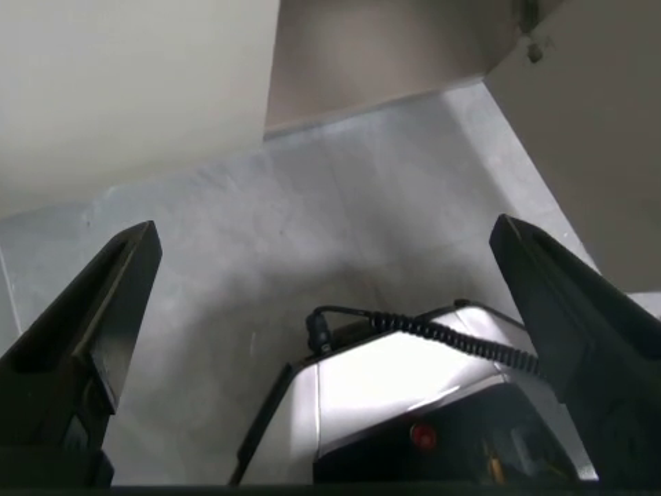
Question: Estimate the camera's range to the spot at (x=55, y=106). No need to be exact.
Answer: 14 in.

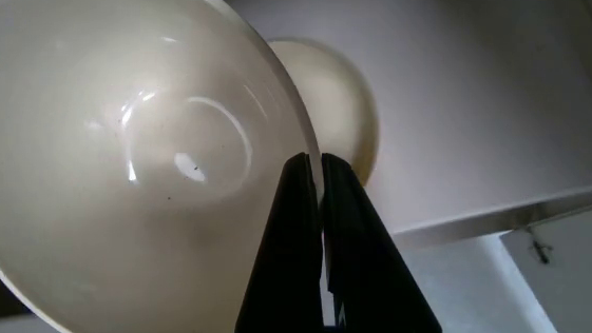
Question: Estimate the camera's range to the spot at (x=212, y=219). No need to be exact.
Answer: 7 in.

